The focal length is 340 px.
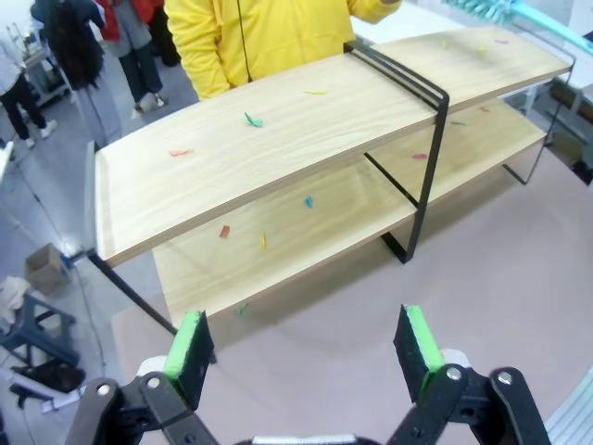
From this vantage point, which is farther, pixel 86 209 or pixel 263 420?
pixel 263 420

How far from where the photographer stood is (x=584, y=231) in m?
0.59

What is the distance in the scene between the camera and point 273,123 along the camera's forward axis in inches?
14.55

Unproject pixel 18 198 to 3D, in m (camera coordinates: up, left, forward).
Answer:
(0.280, 2.722, 2.471)

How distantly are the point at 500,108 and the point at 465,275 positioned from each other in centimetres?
38.7

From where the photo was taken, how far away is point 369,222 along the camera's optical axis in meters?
0.50

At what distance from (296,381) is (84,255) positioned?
194.0 centimetres

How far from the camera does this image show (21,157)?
2.97 metres

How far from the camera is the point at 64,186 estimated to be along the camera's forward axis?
2432 millimetres

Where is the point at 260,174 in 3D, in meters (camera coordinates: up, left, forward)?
(0.051, 0.035, 0.323)

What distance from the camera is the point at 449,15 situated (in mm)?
1537

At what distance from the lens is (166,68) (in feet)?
11.36

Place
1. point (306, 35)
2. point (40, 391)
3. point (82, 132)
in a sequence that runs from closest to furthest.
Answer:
point (306, 35)
point (40, 391)
point (82, 132)

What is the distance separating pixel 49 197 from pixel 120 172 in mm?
2818

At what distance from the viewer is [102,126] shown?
2.36 meters

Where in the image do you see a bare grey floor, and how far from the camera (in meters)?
[55, 175], 2.566 meters

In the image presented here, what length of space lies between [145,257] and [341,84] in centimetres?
172.8

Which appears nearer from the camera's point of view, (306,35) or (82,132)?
(306,35)
